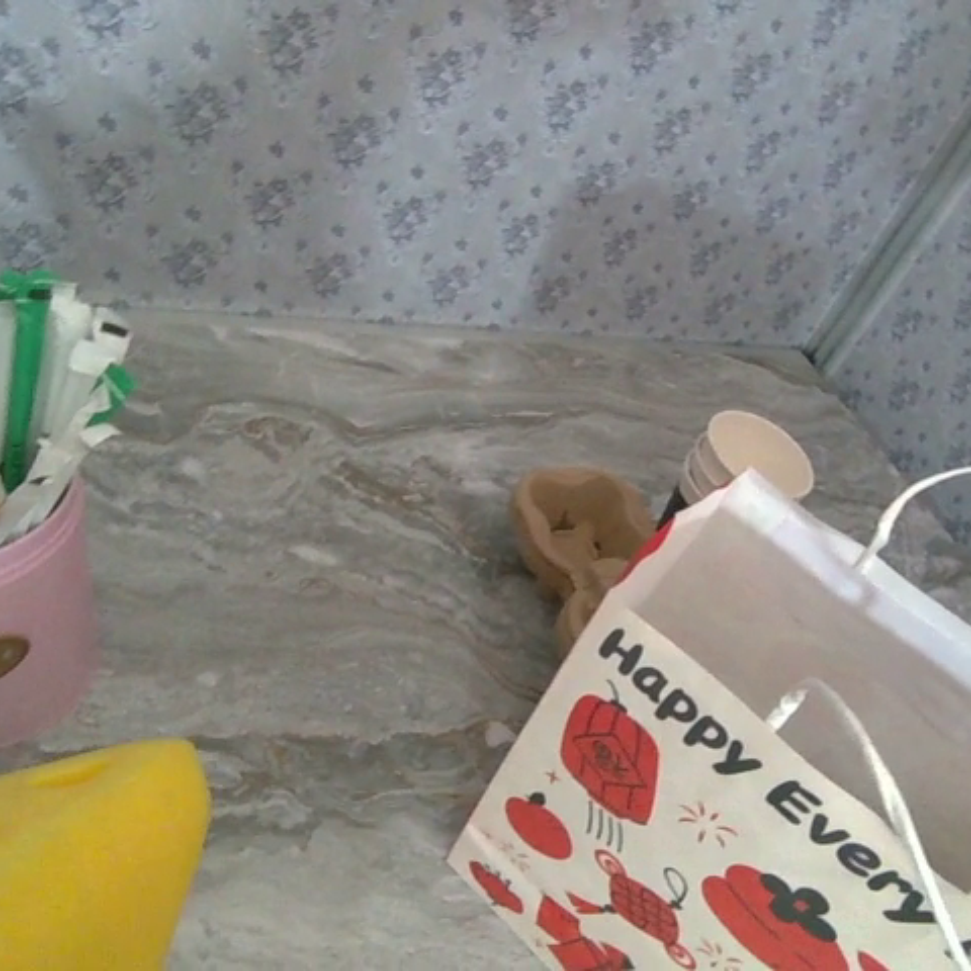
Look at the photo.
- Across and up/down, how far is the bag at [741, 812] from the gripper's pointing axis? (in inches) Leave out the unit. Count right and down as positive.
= (+2.0, +5.9)
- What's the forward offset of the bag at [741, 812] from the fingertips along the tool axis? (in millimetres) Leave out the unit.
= 132
